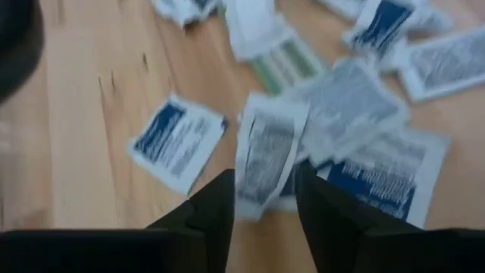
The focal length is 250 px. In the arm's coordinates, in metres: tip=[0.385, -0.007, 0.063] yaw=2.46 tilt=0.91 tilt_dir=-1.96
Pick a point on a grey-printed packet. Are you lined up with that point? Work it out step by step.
Grey-printed packet: at (264, 155)
Where the gripper would land, going straight down: (275, 190)
Gap right in the picture ≈ -0.003 m
Gap up in the picture ≈ 0.018 m
Picture right, in the arm's axes = (cos(yaw), sin(yaw)) = (cos(2.46), sin(2.46)) = (-0.777, 0.630)
Picture up, in the arm's axes = (-sin(yaw), cos(yaw)) = (-0.630, -0.777)
Move = gap right · picture right + gap up · picture up = -0.003 · (-0.777, 0.630) + 0.018 · (-0.630, -0.777) = (-0.009, -0.016) m
Goal = tip + move = (0.385, -0.007) + (-0.009, -0.016) = (0.376, -0.023) m
Length of the move = √((-0.009)² + (-0.016)²) = 0.018 m
Lined up (within 0.02 m)? 0.018 < 0.02, so yes
